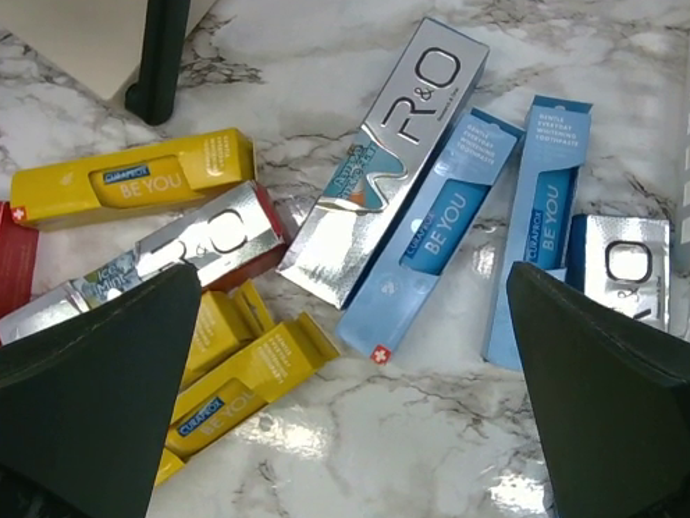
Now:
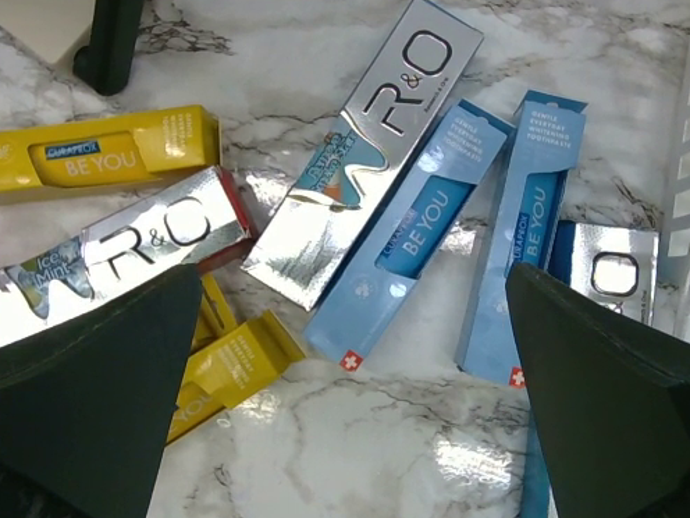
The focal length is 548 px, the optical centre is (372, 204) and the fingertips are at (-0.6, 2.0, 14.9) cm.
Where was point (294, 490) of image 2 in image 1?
[334, 484]
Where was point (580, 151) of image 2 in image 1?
[589, 149]
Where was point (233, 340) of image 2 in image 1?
[271, 338]
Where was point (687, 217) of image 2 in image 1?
out of view
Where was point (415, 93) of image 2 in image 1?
[428, 105]
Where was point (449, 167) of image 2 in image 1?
[464, 171]
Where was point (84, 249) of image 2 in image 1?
[137, 261]
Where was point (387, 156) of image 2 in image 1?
[405, 163]
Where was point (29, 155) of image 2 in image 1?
[90, 181]
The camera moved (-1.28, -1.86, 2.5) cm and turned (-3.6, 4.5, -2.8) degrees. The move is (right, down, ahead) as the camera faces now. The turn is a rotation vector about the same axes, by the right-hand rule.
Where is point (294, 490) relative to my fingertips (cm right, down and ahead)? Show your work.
Match in image 1: (334, 484)
Lens distortion: small
With the camera's turn undone = (334, 484) rotated by (3.6, -4.5, 2.8) degrees = (280, 441)
Parallax in y = 441 - 490 = -49 px
Pixels from centre = 441 - 204 = 237 px
Depth = (focal length * move down - pixels from centre * move ahead) / parallax = (548 * (-1.86) - 237 * 2.5) / (-49) = (-1019.28 - 592.5) / (-49) = -1611.78 / (-49) = 32.9 cm
Right of the camera = (x - centre x) * depth / focal length = (294 - 372) * 32.9 / 548 = -4.7 cm
Down from the camera = (y - centre y) * depth / focal length = (490 - 204) * 32.9 / 548 = 17.2 cm
From the fingertips = (right, down, depth) - fingertips = (-4.7, 17.2, 32.9) - (-0.6, 2.0, 14.9) = (-4.1, 15.2, 18.0) cm
Between the fingers? no
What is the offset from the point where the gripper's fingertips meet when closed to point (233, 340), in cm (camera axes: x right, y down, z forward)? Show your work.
Match in image 1: (271, 338)
Lens distortion: small
With the camera's turn undone = (271, 338) rotated by (3.6, -4.5, 2.8) degrees = (222, 298)
Parallax in y = 298 - 340 = -42 px
Pixels from centre = 298 - 204 = 94 px
Depth = (focal length * move down - pixels from centre * move ahead) / parallax = (548 * (-1.86) - 94 * 2.5) / (-42) = (-1019.28 - 235) / (-42) = -1254.28 / (-42) = 29.9 cm
Right of the camera = (x - centre x) * depth / focal length = (233 - 372) * 29.9 / 548 = -7.6 cm
Down from the camera = (y - centre y) * depth / focal length = (340 - 204) * 29.9 / 548 = 7.4 cm
From the fingertips = (right, down, depth) - fingertips = (-7.6, 7.4, 29.9) - (-0.6, 2.0, 14.9) = (-7.0, 5.4, 15.0) cm
Between the fingers? no
